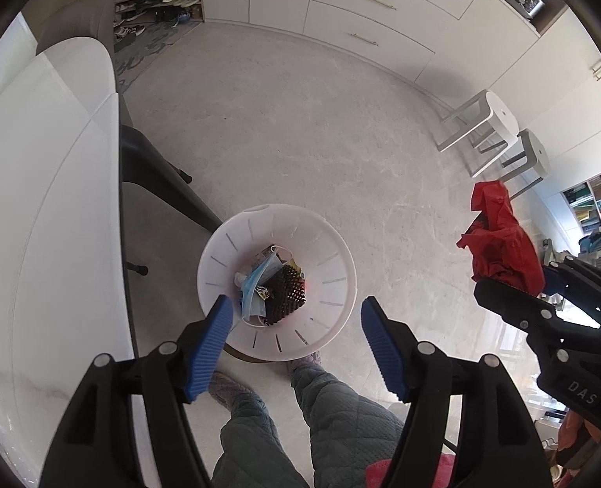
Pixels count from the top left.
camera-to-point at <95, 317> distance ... 4.7 in.
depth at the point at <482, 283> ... 3.8 in.
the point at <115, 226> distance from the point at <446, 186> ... 53.6 in.
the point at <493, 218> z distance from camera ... 3.8 in.
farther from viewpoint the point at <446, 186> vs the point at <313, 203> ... The point at <446, 186>.
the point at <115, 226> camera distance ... 5.3 in.
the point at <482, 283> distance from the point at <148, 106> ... 56.4 in.
